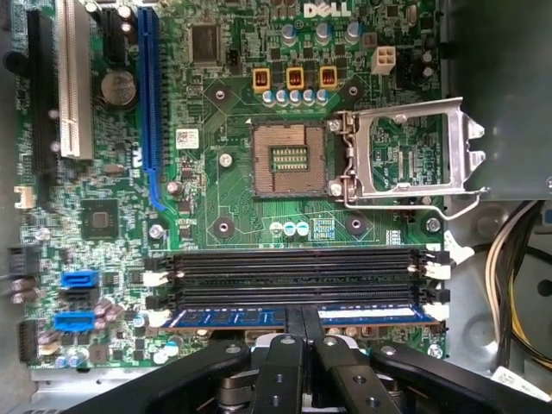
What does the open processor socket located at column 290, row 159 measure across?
4.0 centimeters
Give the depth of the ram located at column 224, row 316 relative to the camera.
18.1 centimeters
